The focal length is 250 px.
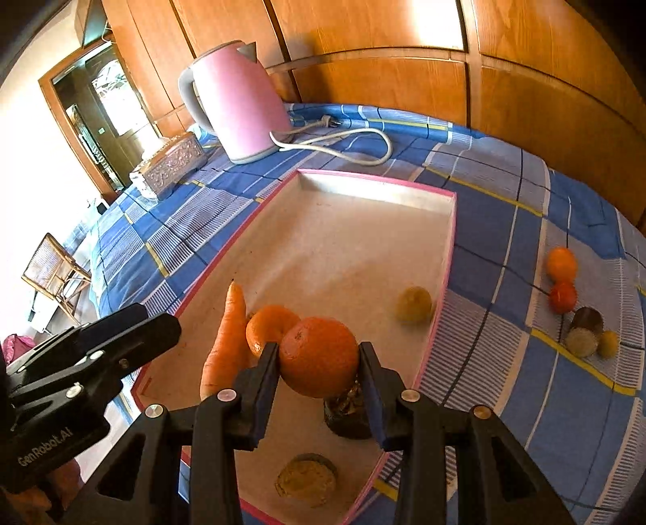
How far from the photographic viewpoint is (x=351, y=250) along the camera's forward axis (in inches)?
8.80

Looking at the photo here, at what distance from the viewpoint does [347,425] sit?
0.401 feet

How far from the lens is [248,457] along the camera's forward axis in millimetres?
135

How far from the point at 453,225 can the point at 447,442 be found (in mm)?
171

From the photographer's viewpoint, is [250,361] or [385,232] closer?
[250,361]

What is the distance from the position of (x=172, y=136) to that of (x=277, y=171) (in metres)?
1.11

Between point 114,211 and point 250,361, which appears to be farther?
point 114,211

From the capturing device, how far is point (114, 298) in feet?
0.92

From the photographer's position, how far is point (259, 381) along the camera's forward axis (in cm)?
8.7

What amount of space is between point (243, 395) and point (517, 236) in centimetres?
27.5

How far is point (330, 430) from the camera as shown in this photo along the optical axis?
0.456 ft

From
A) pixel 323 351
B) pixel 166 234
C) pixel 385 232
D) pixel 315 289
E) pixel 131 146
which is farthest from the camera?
pixel 131 146

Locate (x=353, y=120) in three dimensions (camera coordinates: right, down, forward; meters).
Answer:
(0.073, -0.325, 0.421)

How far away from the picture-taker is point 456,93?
0.27 meters

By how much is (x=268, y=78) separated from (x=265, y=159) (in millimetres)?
163

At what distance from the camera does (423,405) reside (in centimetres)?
7.0

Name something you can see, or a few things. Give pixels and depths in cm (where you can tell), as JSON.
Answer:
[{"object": "small yellow fruit", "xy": [608, 343]}, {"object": "red fruit", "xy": [563, 297]}, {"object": "small yellow-green fruit", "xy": [414, 305], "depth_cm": 16.1}, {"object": "carrot", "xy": [228, 343], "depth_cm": 16.7}, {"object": "dark halved fruit", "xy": [347, 412], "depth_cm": 12.5}, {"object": "pink-rimmed tray", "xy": [376, 190], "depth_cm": 24.8}]

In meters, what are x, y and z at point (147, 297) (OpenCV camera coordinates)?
(-0.212, 0.019, 0.257)
